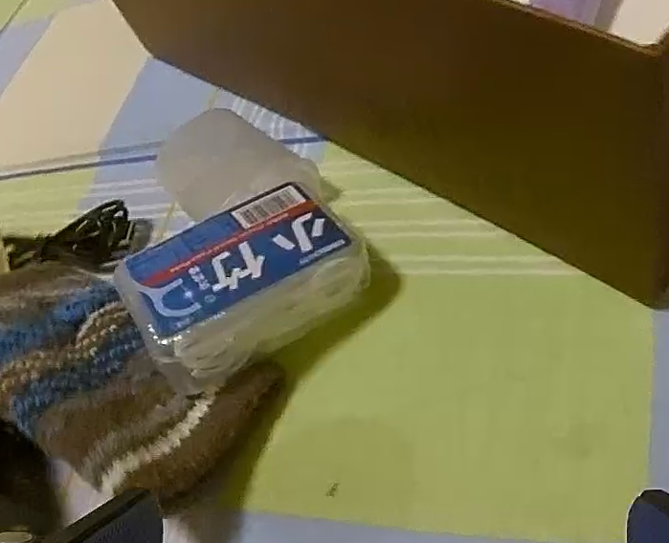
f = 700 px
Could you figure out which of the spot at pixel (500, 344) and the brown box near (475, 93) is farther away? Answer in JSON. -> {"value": "spot at pixel (500, 344)"}
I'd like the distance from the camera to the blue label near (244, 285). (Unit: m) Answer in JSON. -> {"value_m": 0.248}
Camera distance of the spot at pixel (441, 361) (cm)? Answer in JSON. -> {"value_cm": 25.1}
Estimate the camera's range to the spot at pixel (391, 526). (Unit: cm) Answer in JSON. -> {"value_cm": 22.2}
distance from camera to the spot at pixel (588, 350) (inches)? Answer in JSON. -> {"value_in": 9.1}
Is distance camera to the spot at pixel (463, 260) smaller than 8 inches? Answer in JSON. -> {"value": false}
